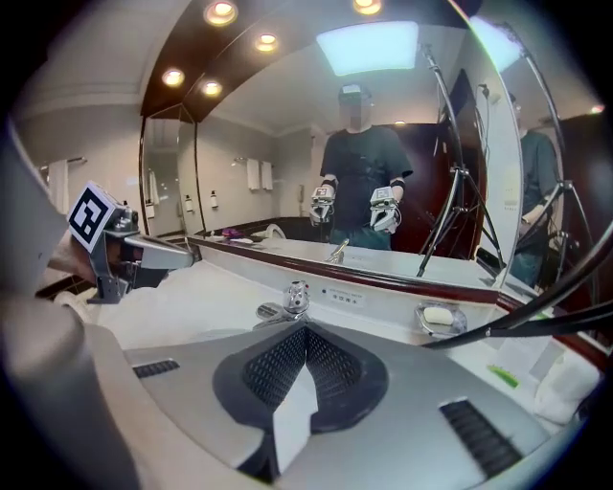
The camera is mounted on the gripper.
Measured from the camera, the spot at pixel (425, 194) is 1118 millimetres away.
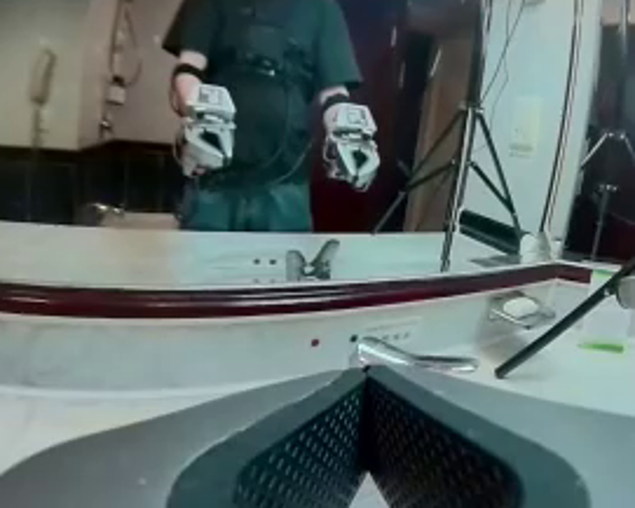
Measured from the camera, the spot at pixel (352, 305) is 438 millimetres away.
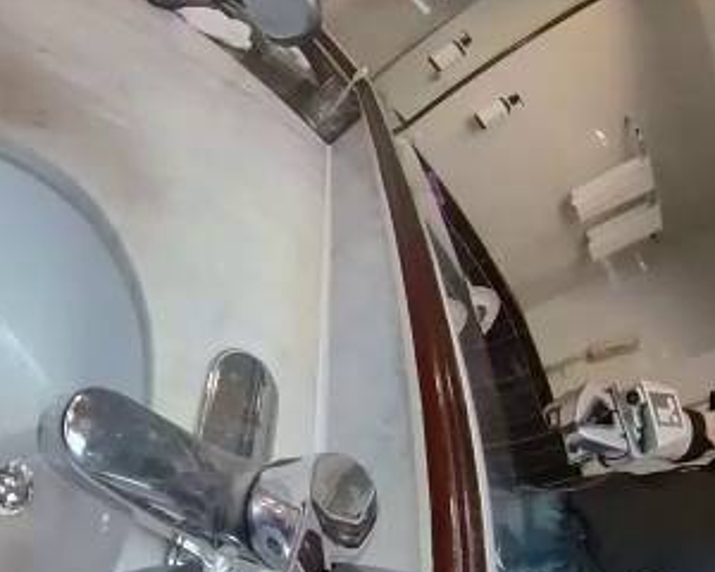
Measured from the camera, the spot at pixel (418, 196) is 477 millimetres away.
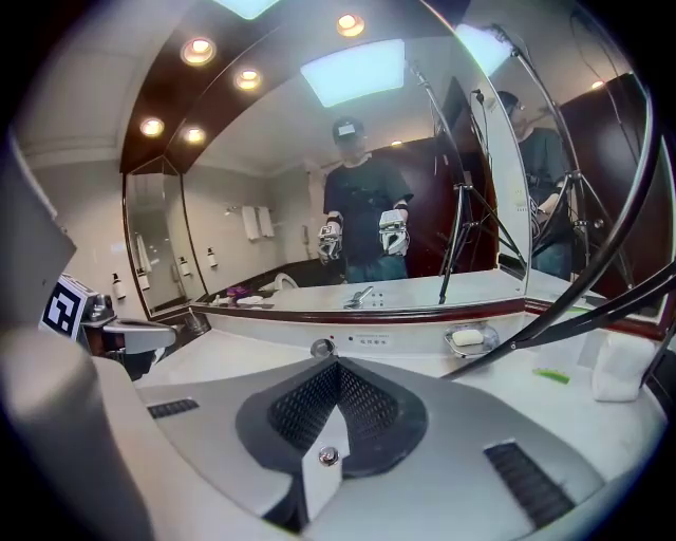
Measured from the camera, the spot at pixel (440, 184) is 1272 millimetres away.
